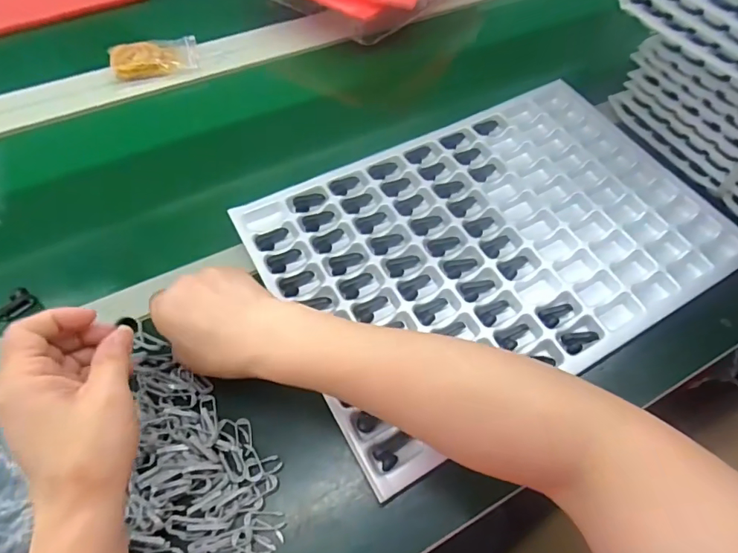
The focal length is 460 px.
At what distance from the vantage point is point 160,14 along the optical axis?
90.7 cm

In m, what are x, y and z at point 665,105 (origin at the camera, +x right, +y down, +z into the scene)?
(0.355, -0.205, 0.530)

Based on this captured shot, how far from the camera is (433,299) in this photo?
0.453 metres

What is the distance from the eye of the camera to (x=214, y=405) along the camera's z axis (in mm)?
411

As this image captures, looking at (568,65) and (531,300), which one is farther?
(568,65)

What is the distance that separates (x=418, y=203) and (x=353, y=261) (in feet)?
0.342

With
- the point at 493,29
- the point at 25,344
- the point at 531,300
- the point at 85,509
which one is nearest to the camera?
the point at 85,509

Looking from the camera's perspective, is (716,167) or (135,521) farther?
(716,167)

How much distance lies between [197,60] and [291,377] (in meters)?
0.524

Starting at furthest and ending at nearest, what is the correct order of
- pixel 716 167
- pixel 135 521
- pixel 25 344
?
1. pixel 716 167
2. pixel 135 521
3. pixel 25 344

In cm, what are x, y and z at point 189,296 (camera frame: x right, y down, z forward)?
(-13.7, 1.6, 36.1)

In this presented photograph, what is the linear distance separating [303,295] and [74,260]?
26.11 inches

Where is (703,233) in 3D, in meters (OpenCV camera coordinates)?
(0.366, -0.047, 0.483)

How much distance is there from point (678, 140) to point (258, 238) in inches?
19.87

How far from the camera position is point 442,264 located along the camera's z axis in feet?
1.543

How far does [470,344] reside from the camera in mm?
318

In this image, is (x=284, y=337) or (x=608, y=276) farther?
(x=608, y=276)

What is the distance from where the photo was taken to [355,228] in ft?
1.621

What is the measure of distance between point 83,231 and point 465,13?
31.01 inches

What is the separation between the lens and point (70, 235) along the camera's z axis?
0.878m

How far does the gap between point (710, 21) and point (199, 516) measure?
614 millimetres

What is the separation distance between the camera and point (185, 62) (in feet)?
2.151

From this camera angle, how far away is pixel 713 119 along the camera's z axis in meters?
0.485
